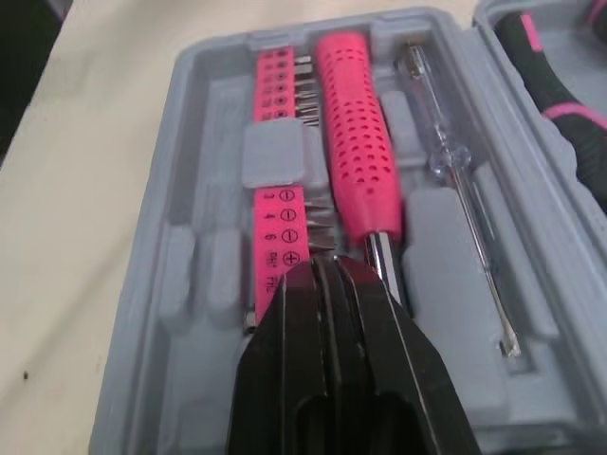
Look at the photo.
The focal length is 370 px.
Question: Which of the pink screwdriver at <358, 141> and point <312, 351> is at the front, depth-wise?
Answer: Point <312, 351>

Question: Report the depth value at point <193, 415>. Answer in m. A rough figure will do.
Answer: 0.09 m

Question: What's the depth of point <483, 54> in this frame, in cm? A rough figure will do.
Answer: 14 cm

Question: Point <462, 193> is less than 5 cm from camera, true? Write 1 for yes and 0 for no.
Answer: 0

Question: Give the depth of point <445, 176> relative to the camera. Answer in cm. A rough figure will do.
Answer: 12 cm

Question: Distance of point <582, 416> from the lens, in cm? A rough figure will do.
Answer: 8 cm

